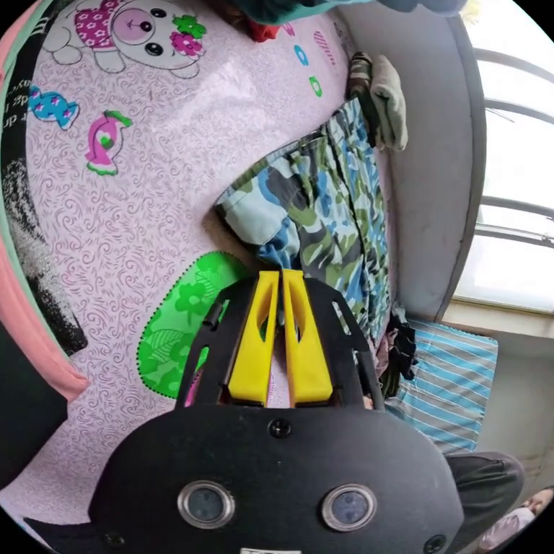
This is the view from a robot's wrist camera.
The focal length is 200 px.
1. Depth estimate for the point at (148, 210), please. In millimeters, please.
119mm
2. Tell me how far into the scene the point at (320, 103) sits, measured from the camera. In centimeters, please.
27.9cm
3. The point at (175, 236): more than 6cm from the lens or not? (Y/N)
Y
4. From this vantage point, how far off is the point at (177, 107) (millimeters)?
113mm
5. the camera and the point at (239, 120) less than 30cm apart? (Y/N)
Y
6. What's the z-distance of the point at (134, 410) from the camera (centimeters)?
11.6cm
